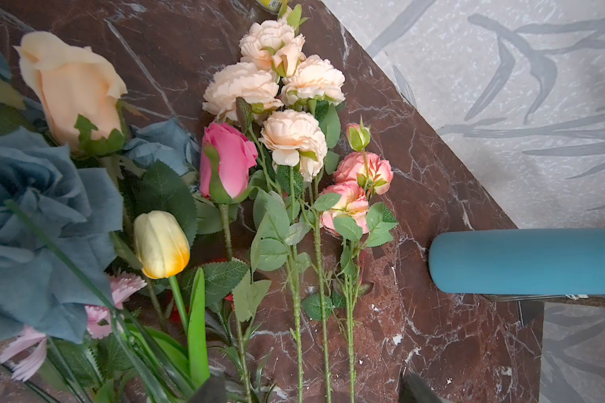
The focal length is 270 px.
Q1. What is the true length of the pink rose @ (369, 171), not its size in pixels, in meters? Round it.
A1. 0.07 m

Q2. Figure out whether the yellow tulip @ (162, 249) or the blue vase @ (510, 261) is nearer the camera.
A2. The yellow tulip

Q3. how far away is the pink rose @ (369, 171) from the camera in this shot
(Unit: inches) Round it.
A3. 13 in

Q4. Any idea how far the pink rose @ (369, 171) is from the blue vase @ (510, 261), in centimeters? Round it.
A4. 23 cm

